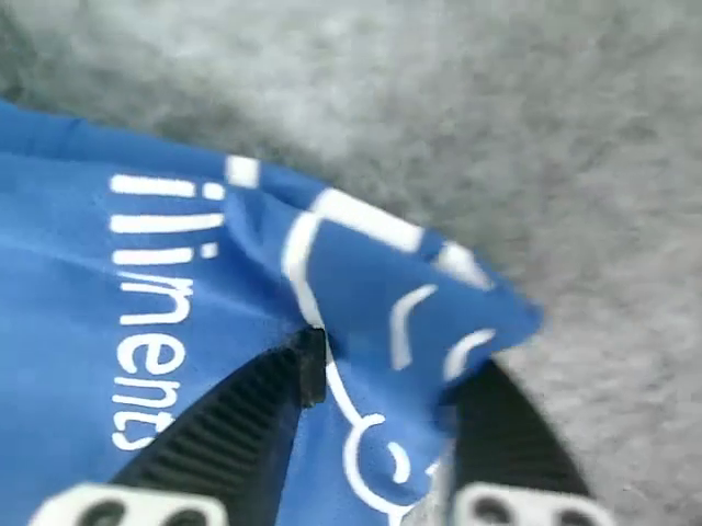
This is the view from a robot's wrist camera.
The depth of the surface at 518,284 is 0.112 metres.
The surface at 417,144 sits 0.095 metres from the camera.
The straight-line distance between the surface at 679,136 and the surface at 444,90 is 0.047 metres.
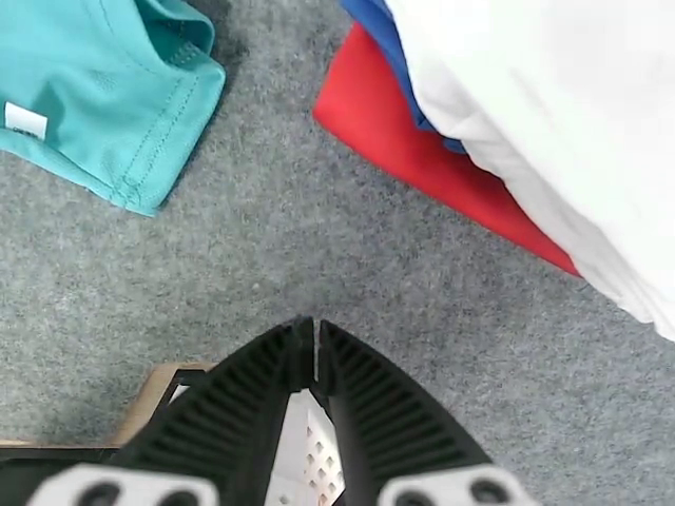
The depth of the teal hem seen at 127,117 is 0.195 metres.
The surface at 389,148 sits 0.171 metres from the camera.
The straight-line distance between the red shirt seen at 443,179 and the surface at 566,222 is 0.052 metres.
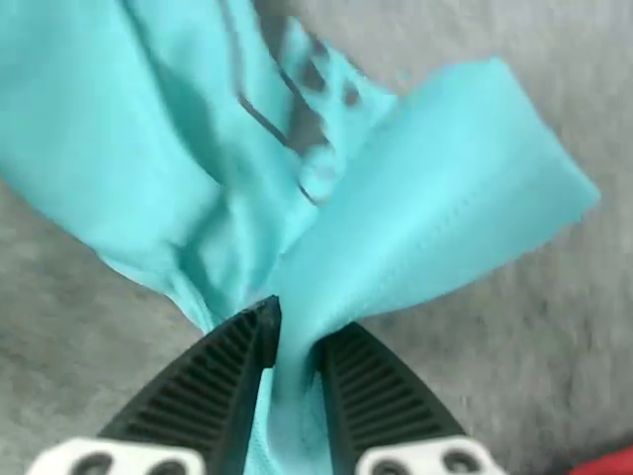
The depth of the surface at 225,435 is 0.082 metres.
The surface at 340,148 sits 0.191 metres from the camera.
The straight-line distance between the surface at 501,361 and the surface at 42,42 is 0.252 metres.
